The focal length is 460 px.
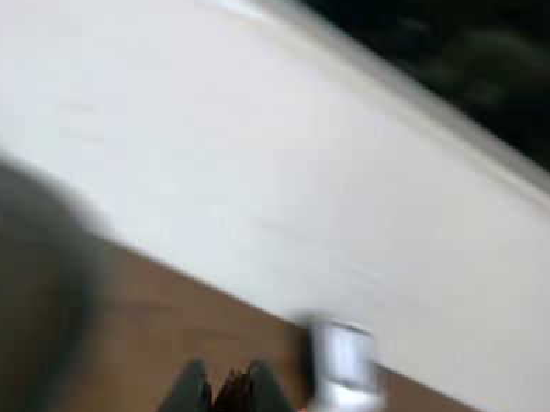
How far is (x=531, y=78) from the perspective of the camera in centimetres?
58.4

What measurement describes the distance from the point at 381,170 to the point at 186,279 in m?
0.318

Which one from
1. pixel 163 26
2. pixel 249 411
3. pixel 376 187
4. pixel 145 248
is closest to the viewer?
pixel 249 411

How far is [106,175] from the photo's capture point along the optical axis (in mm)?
560

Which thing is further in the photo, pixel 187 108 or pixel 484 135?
pixel 484 135

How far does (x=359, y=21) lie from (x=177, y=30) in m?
0.202

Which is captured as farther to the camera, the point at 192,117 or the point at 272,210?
the point at 272,210

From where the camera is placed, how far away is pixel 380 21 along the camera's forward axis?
53.0cm

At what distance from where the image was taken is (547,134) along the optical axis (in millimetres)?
625

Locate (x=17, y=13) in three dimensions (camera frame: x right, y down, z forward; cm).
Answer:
(-26.7, -20.1, 45.0)

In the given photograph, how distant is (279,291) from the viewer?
689mm

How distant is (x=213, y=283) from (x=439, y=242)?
32.0 cm

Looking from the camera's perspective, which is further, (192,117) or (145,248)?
(145,248)

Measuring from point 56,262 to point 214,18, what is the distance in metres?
0.355

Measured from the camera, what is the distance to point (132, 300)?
1.939ft

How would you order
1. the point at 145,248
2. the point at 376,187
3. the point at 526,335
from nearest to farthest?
the point at 376,187
the point at 145,248
the point at 526,335

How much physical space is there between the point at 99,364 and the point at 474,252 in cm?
50.8

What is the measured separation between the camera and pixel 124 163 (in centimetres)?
55.1

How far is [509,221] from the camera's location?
0.623 metres

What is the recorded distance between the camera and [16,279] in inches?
20.07

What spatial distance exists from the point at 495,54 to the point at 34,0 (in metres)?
0.513

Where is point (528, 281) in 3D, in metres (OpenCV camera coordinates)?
(0.355, 0.109, 0.687)

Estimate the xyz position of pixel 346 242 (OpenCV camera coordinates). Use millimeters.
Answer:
(94, 50, 633)
